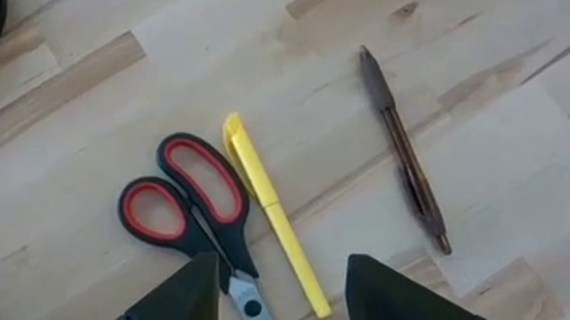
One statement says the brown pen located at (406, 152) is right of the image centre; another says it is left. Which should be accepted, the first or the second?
The first.
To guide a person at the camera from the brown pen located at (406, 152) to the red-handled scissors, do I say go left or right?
Left.
